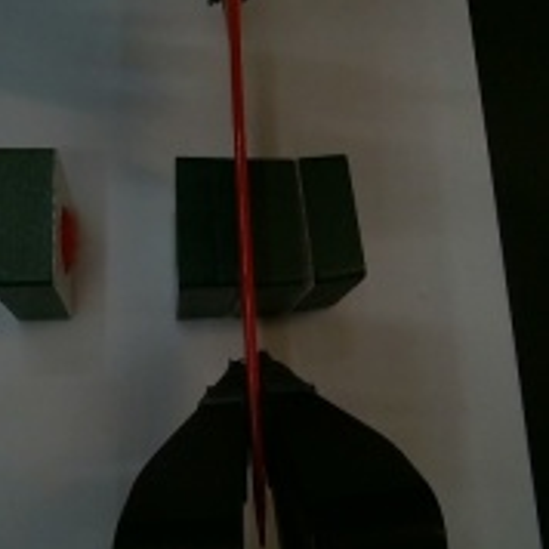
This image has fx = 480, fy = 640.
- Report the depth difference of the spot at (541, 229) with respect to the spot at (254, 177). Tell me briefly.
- It's 60 millimeters deeper.
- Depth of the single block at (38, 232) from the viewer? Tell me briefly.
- 145 millimeters.
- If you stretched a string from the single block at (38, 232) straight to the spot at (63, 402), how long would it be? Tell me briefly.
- It comes to 51 millimeters.
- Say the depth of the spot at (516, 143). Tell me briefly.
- That's 236 millimeters.
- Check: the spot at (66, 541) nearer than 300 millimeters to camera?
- yes
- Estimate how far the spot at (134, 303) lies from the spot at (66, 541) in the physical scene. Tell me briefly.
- I'd say 69 millimeters.
